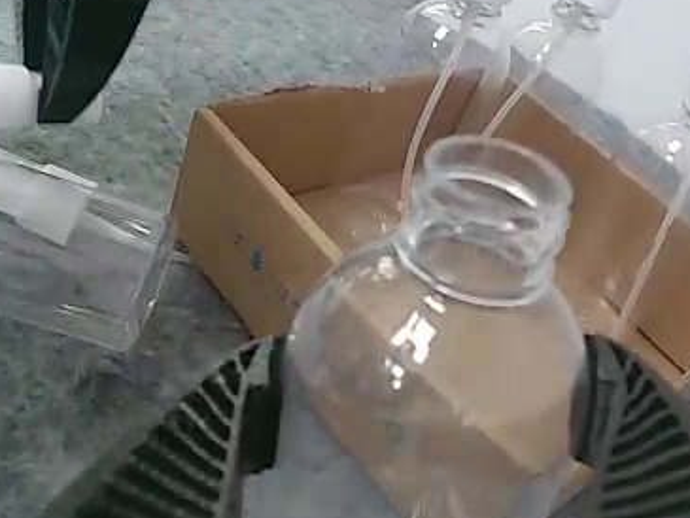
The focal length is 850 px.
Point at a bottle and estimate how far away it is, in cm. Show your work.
Location: (435, 352)
Endpoints: (288, 372), (569, 419)
Size in the image = sqrt((569 - 288)^2 + (419 - 372)^2) = 285 px
True size: about 4.1 cm
Depth = focal length * true size / size in the image = 850 * 4.1 / 285 = 12.2 cm
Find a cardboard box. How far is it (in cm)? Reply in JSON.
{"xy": [318, 169], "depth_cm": 33.8}
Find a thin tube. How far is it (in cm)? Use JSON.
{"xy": [469, 14], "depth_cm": 28.1}
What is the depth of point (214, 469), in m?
0.101
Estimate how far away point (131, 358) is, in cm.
25.5
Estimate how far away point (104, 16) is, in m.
0.248
